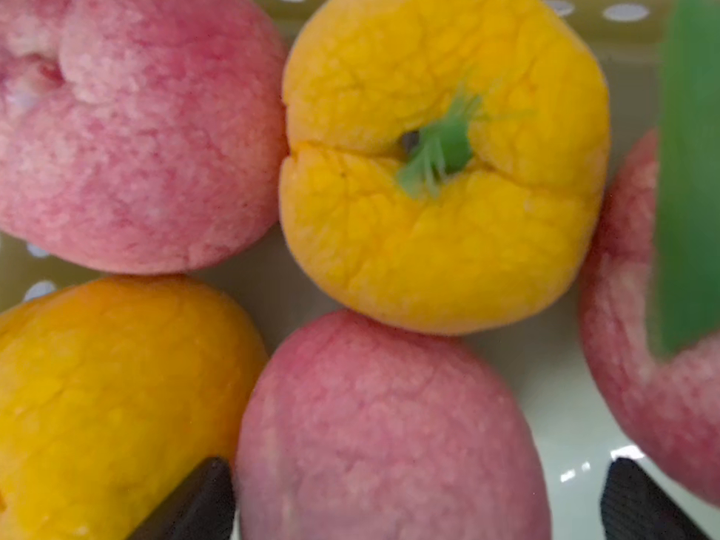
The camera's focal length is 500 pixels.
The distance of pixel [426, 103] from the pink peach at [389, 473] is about 5.2 centimetres.
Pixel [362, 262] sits 7.9 centimetres from the camera.
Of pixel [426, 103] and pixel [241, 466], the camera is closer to pixel [426, 103].
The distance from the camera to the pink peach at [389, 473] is 7.8 centimetres.
